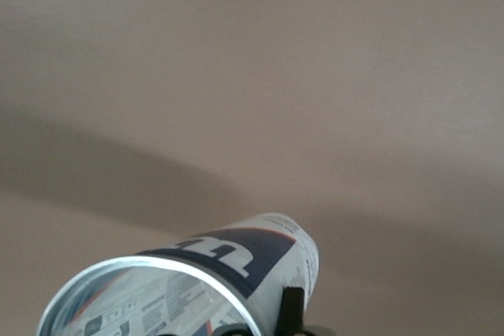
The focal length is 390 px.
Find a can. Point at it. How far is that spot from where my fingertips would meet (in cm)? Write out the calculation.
Where the fingertips would meet: pixel (281, 324), depth ~ 16.4 cm
Can: pixel (188, 287), depth ~ 21.7 cm
Ahead = object depth - fingertip depth = 21.7 - 16.4 = 5.3 cm
Right of the fingertips ~ -5.4 cm
Down from the fingertips ~ 0.0 cm
Total distance = sqrt(ahead**2 + right**2 + down**2) = sqrt(5.3**2 + (-5.4)**2 + 0.0**2) = 7.6 cm
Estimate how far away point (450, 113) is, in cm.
43.6
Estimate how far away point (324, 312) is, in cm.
47.9
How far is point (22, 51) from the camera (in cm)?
35.7
